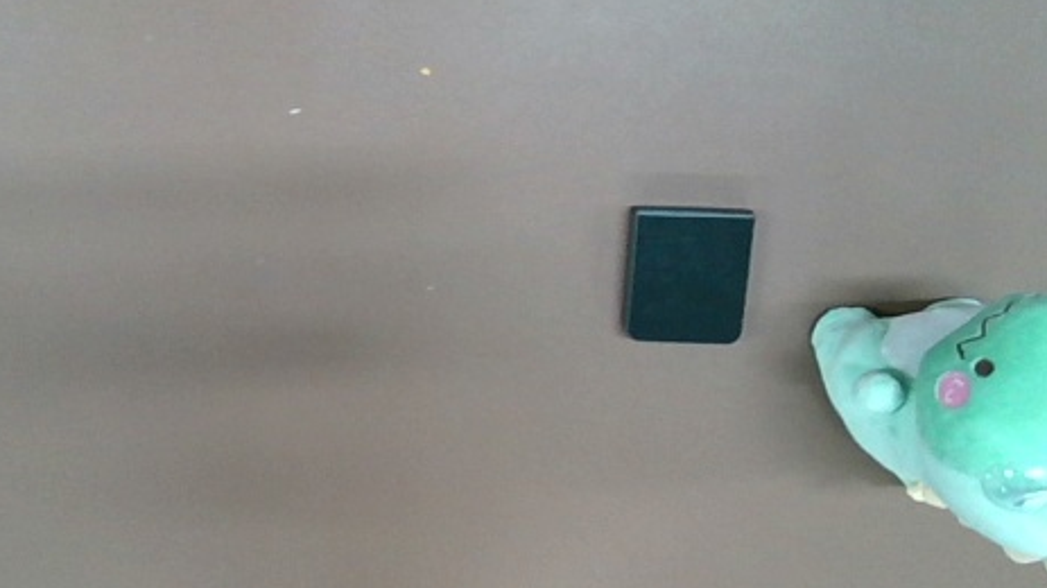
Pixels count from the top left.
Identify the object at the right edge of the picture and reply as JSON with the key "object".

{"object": "green dinosaur toy"}

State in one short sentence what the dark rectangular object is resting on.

The dark rectangular object is resting on a brownish-grey surface.

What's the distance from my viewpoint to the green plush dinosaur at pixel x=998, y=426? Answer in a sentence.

The depth of the green plush dinosaur at pixel x=998, y=426 is 39.2cm.

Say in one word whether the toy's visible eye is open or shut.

Open

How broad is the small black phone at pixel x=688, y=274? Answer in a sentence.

The real width of the small black phone at pixel x=688, y=274 is roughly 7.6cm.

